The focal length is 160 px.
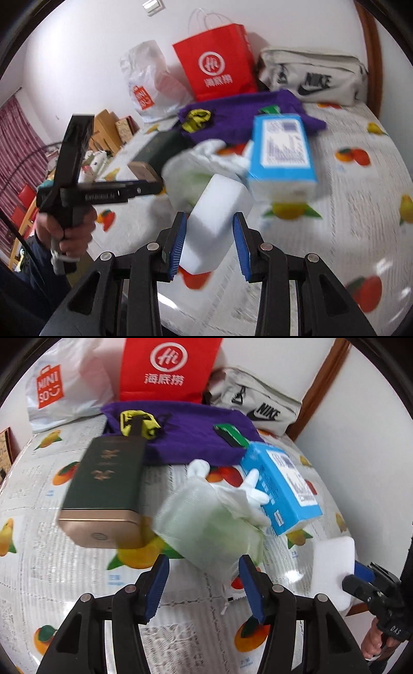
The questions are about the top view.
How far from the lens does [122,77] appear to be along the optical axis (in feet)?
2.181

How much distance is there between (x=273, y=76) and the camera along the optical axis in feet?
1.295

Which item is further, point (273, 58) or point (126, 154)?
point (126, 154)

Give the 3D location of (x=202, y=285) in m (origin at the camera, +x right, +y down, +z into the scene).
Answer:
(-0.009, 0.137, 0.166)

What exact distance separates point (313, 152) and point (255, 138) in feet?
0.404

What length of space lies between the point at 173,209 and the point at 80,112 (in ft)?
4.714

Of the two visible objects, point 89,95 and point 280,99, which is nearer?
point 280,99

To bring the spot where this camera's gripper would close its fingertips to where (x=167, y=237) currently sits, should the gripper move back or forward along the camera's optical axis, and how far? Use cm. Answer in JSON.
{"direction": "back", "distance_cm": 4.2}

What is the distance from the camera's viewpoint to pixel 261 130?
24.6 cm

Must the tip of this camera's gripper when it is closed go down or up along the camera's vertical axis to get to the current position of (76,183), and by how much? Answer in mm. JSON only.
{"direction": "up", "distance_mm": 28}

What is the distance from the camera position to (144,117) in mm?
629

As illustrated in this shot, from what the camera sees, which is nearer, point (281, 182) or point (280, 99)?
point (281, 182)

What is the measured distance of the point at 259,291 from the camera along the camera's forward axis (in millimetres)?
140

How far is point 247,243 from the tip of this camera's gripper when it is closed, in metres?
0.054

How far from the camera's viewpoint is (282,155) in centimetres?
19.6

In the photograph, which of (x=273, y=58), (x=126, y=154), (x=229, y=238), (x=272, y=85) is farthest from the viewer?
(x=126, y=154)

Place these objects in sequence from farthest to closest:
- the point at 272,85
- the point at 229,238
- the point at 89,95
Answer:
1. the point at 89,95
2. the point at 272,85
3. the point at 229,238

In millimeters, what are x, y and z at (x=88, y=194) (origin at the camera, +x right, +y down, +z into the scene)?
(-126, 19, 129)

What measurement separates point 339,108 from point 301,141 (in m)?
0.310

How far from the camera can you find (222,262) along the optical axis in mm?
181

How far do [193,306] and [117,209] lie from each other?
10.84 inches

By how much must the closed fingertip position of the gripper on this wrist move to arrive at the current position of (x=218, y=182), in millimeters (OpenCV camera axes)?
(6, -31, 1)

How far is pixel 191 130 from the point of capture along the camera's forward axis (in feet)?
1.376

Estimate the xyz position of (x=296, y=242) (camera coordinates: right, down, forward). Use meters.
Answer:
(0.109, 0.083, 0.165)

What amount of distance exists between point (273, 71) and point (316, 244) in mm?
475

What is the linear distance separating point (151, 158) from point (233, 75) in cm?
36.5

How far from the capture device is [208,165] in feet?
0.883
